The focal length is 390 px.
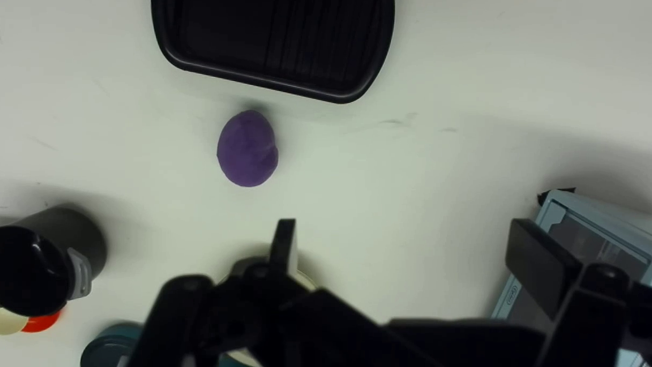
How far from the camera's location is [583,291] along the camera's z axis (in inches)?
3.91

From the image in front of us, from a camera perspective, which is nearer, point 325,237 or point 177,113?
point 177,113

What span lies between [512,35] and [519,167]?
15.8 cm

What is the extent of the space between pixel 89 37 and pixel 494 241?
56.0 centimetres

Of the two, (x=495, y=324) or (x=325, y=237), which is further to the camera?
(x=325, y=237)

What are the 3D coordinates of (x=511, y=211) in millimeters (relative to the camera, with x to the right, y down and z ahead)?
(239, 36, 509)

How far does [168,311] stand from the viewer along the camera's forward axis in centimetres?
9.8

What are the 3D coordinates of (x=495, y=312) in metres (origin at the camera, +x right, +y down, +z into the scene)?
(0.223, 0.170, 0.517)

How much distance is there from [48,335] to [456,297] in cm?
58.9

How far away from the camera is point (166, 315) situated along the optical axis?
96 mm

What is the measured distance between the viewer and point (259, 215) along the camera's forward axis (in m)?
0.514

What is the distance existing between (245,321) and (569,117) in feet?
1.631

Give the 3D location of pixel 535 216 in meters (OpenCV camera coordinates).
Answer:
(0.271, 0.043, 0.511)

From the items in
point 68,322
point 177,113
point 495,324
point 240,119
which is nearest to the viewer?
point 495,324

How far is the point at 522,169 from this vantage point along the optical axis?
49.5cm

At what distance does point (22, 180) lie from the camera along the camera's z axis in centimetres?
50.7

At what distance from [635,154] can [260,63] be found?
472 mm

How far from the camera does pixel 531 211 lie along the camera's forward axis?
509 mm

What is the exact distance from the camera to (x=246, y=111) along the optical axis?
0.453 m

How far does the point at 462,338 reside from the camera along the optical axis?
9.1cm

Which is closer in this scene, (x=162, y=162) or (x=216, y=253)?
(x=162, y=162)

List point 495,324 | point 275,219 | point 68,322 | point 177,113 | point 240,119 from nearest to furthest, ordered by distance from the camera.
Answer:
point 495,324, point 240,119, point 177,113, point 275,219, point 68,322

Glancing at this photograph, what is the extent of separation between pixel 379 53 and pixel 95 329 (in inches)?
21.46
